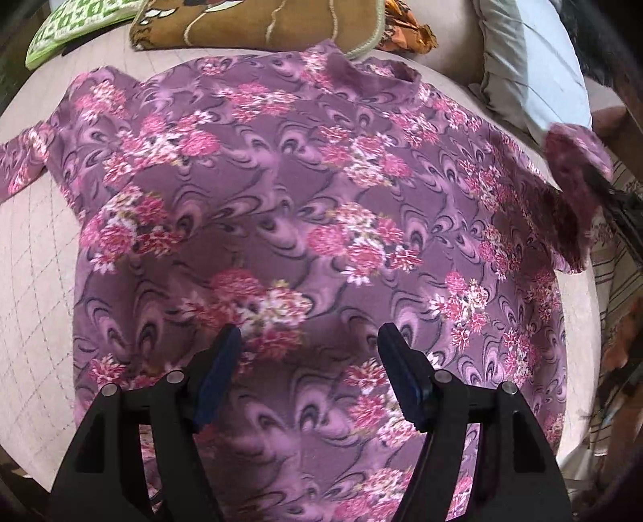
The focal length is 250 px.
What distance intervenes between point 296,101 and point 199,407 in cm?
20.8

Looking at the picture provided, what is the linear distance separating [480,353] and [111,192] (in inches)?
10.39

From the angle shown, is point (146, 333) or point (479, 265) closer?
point (146, 333)

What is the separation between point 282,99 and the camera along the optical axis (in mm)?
169

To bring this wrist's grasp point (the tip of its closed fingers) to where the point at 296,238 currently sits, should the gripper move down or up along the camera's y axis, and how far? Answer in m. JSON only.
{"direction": "up", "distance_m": 0.048}

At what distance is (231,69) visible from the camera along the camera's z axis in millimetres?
164

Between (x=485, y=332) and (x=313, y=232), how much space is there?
14.8 cm

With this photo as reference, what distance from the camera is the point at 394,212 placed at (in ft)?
0.520

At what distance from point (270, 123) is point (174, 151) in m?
0.073

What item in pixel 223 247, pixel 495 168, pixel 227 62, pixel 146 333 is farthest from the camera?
pixel 495 168

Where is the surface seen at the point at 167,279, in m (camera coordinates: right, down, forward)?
(-0.072, 0.008, 0.110)

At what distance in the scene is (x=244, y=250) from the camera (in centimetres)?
13.0

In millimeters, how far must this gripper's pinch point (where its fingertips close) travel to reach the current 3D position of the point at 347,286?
30

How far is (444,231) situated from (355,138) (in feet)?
0.321

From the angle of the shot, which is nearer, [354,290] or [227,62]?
[354,290]

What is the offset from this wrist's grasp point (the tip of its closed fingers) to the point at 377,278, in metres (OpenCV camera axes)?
(0.040, -0.026, 0.010)

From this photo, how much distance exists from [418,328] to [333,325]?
2.12 inches

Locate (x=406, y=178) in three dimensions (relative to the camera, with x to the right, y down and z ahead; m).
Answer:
(0.073, -0.064, 0.170)

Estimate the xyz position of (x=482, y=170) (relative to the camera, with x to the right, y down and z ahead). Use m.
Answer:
(0.180, -0.096, 0.199)

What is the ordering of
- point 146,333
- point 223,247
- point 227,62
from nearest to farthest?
point 146,333 < point 223,247 < point 227,62

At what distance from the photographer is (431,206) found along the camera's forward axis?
0.550 ft

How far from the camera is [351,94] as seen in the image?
0.177 meters

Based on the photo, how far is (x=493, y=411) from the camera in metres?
0.055

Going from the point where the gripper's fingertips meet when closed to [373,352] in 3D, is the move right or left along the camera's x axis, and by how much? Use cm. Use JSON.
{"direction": "right", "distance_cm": 3.5}

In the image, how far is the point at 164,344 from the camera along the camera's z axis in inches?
3.98

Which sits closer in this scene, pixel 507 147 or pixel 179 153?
pixel 179 153

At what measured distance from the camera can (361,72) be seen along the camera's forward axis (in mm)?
160
